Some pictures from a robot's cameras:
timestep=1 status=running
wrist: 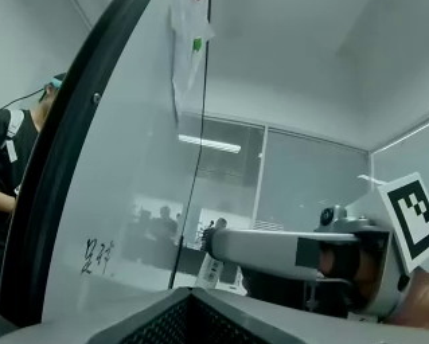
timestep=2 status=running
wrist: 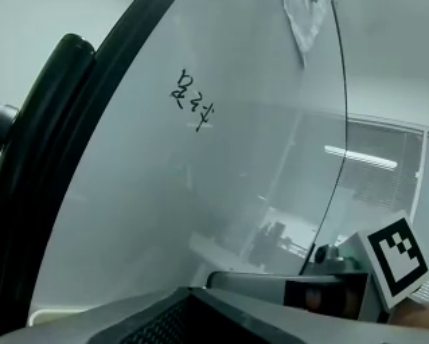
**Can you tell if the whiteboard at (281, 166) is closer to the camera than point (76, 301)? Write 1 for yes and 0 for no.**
0

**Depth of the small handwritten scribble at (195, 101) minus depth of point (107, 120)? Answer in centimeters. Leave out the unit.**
5.1

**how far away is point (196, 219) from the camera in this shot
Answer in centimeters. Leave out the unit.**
19.7

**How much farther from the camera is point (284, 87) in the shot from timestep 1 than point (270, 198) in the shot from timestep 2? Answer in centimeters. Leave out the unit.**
193.4

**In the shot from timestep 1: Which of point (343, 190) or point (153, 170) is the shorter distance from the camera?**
point (153, 170)

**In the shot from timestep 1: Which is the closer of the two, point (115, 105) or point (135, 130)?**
point (115, 105)

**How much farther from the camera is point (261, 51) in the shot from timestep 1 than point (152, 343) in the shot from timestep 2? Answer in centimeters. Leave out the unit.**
232.7

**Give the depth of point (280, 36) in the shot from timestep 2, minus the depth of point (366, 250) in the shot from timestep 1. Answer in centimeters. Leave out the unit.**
11.5

